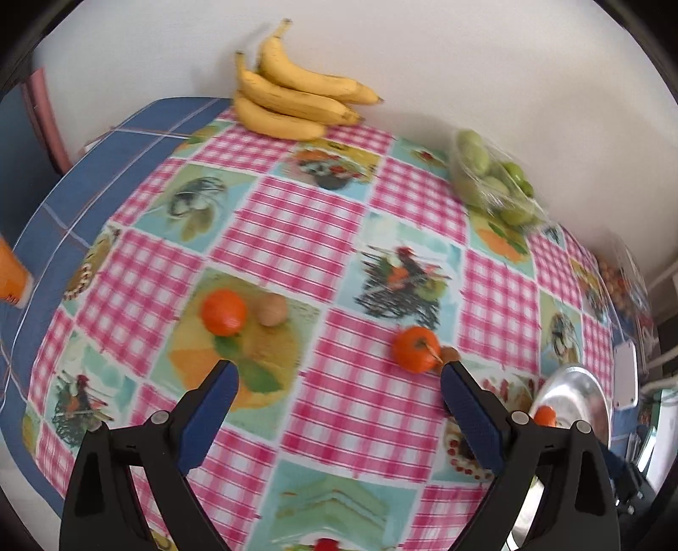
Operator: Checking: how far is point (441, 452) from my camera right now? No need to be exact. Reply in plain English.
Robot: Approximately 18cm.
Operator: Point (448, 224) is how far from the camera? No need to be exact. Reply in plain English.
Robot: I'd estimate 29cm.
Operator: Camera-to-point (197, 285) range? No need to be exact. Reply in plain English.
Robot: I'd estimate 21cm.
